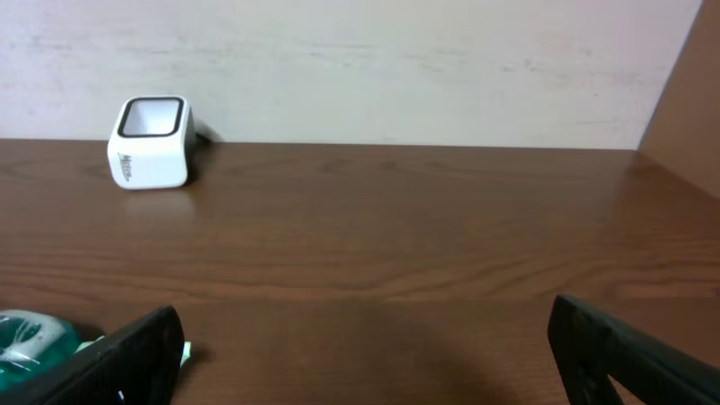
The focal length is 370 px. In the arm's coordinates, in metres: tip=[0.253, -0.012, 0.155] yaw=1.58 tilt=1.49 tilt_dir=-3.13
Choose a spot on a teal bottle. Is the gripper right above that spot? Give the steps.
Teal bottle: pixel (38, 338)
Going straight down, the gripper lands: below the picture
Gap right in the picture ≈ -0.203 m
Gap up in the picture ≈ 0.093 m
Picture right, in the arm's axes = (cos(yaw), sin(yaw)) = (cos(1.58), sin(1.58)) = (-0.009, 1.000)
Picture up, in the arm's axes = (-sin(yaw), cos(yaw)) = (-1.000, -0.009)
Move = gap right · picture right + gap up · picture up = -0.203 · (-0.009, 1.000) + 0.093 · (-1.000, -0.009) = (-0.091, -0.204) m
Target = tip + move = (0.253, -0.012) + (-0.091, -0.204) = (0.162, -0.216) m
Length of the move = √((-0.091)² + (-0.204)²) = 0.223 m
Lined up (within 0.02 m)? 0.223 ≥ 0.02, so no
